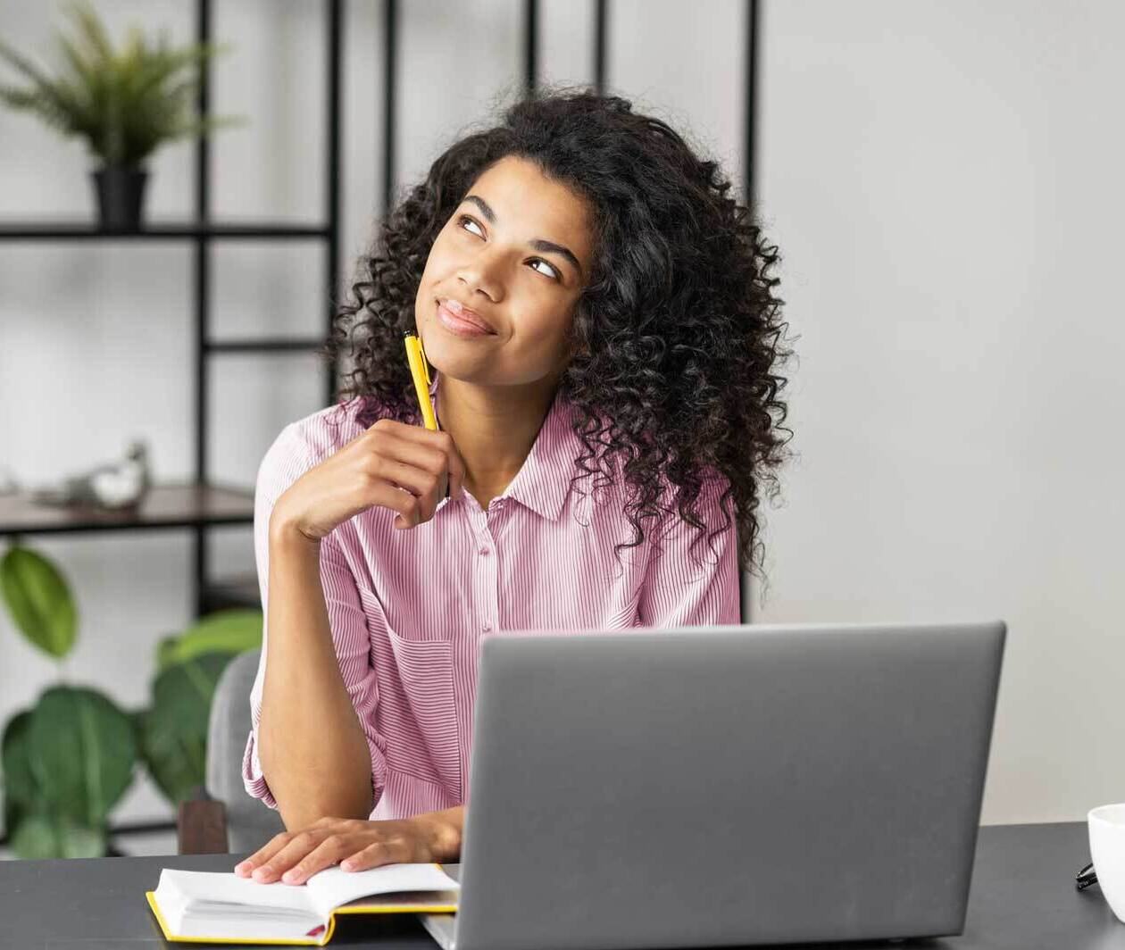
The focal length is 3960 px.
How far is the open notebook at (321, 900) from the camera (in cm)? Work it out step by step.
Endpoints: (151, 910), (459, 902)
True size: about 24.4 cm
Size in the image = sqrt((459 - 151)^2 + (910 - 902)^2) = 308 px
Distance from the camera = focal length * true size / size in the image = 3960 * 24.4 / 308 = 313.7 cm
